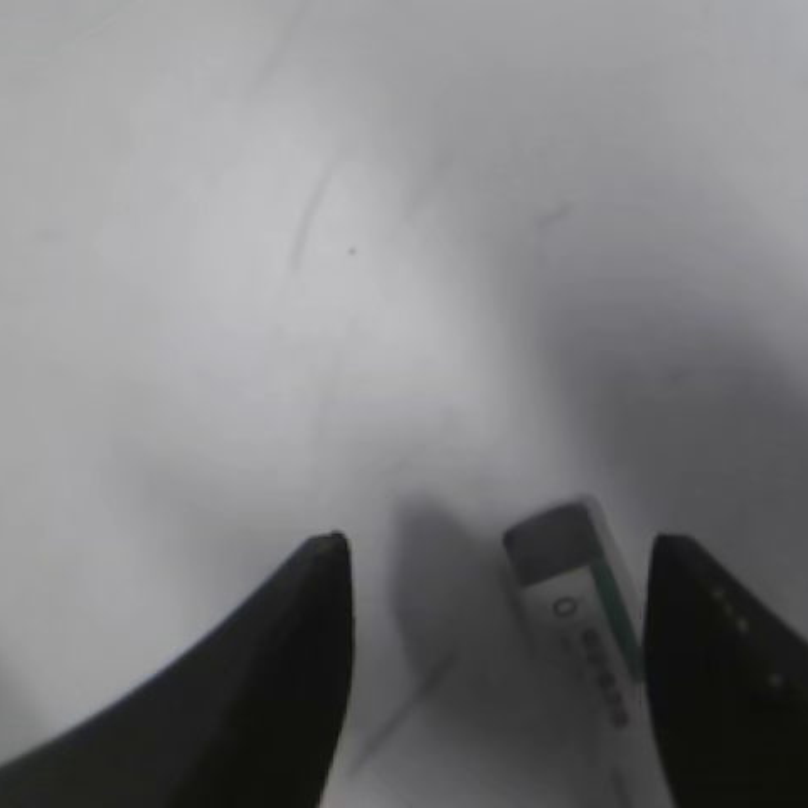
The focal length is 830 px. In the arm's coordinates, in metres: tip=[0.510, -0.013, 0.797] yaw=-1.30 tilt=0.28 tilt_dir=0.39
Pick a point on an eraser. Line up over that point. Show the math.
Eraser: pixel (576, 608)
Spot straight below the gripper: (500, 568)
Gap right in the picture ≈ 0.013 m
Gap up in the picture ≈ -0.006 m
Picture right, in the arm's axes = (cos(yaw), sin(yaw)) = (cos(-1.30), sin(-1.30)) = (0.267, -0.964)
Picture up, in the arm's axes = (-sin(yaw), cos(yaw)) = (0.964, 0.267)
Move = gap right · picture right + gap up · picture up = 0.013 · (0.267, -0.964) + (-0.006) · (0.964, 0.267) = (-0.002, -0.014) m
New position = tip + move = (0.510, -0.013) + (-0.002, -0.014) = (0.508, -0.027) m
Distance to move = √((-0.002)² + (-0.014)²) = 0.014 m
Lined up before moving (within 0.02 m)? 0.014 < 0.02, so yes
